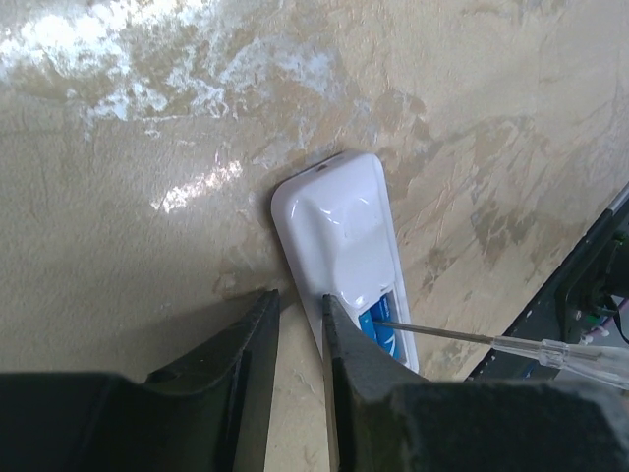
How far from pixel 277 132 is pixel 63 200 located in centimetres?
6.9

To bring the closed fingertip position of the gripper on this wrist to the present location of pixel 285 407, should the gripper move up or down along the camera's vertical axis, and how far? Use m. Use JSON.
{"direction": "down", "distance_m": 0.051}

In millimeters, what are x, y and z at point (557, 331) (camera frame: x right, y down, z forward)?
(229, 89, 366)

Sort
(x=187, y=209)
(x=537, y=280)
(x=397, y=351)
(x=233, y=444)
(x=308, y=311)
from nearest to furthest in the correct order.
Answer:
(x=233, y=444), (x=187, y=209), (x=308, y=311), (x=397, y=351), (x=537, y=280)

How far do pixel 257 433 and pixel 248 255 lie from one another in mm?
59

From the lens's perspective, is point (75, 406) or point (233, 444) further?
point (233, 444)

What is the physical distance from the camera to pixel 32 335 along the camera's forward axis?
104 mm

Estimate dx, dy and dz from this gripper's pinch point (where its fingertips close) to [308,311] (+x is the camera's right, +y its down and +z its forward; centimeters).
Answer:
(0.3, 0.4, 0.2)

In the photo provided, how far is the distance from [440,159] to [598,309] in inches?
10.84

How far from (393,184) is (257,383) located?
0.113 m

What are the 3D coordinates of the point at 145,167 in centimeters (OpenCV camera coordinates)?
(-5.1, -2.1, 11.1)

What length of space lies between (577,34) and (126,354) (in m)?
0.327

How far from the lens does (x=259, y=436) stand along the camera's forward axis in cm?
11.4

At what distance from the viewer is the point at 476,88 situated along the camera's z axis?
0.665ft

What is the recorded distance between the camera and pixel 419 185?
0.192 metres

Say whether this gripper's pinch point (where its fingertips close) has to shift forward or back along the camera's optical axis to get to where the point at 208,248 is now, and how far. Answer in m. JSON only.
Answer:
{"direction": "back", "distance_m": 0.018}

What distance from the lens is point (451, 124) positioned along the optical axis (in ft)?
0.645

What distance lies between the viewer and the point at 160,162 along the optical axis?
11.4 cm

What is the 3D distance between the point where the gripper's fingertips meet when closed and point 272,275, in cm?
1.5

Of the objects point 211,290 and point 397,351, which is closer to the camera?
point 211,290

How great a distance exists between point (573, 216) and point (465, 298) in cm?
16.9

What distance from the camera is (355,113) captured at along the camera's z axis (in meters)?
0.155

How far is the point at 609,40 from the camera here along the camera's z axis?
29.5 cm

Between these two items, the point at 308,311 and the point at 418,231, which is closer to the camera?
the point at 308,311

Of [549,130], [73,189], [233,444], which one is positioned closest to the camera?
[233,444]

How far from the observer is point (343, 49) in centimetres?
14.4

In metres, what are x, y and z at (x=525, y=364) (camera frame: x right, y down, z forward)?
(0.180, 0.110, 0.333)
